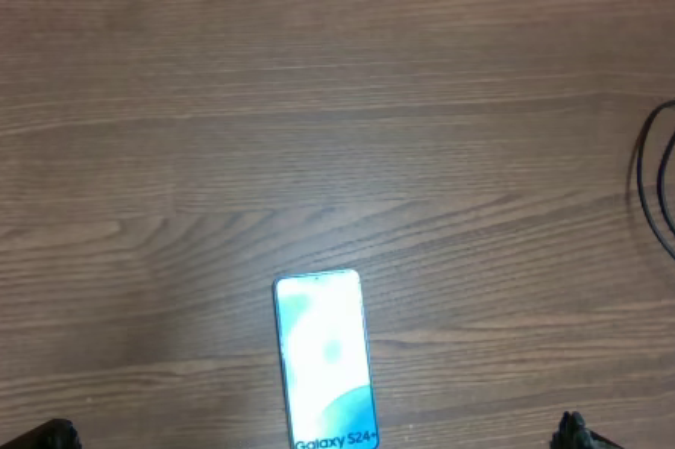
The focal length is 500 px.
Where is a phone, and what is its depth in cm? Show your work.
Pixel: (323, 340)
Endpoints: (283, 370), (367, 360)
Apparent span = √((367 - 283)² + (370 - 360)²) = 85 px
Real span ≈ 7.4 cm
Depth = focal length × real span / apparent span = 500 × 7.4 / 85 = 43.5 cm
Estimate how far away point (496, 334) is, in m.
0.462
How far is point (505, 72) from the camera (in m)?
0.497
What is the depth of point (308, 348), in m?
0.425
